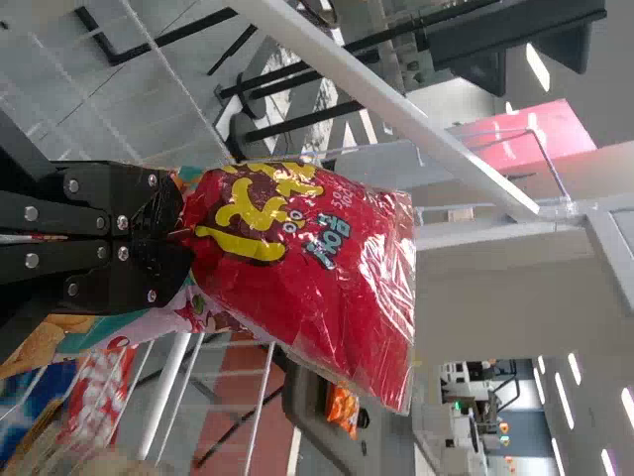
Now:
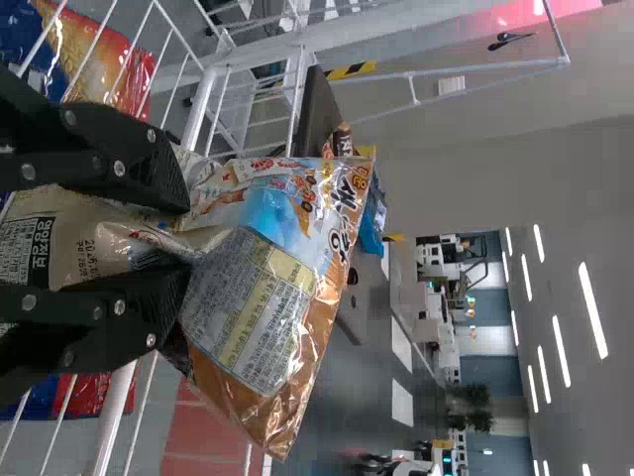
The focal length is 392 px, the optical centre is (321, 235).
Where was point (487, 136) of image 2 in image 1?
[499, 266]
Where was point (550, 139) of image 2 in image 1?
[563, 270]
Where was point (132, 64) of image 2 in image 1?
hidden
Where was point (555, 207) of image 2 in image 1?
[579, 338]
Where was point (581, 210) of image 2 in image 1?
[610, 341]
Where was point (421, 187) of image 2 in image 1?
[436, 314]
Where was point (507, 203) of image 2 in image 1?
[528, 332]
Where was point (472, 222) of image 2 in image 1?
[492, 351]
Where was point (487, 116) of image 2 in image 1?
[498, 247]
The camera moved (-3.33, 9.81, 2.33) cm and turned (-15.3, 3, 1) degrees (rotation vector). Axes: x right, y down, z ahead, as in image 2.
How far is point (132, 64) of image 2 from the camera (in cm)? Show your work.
Match in image 1: hidden, so can't triangulate
Depth ≈ 30.2 cm
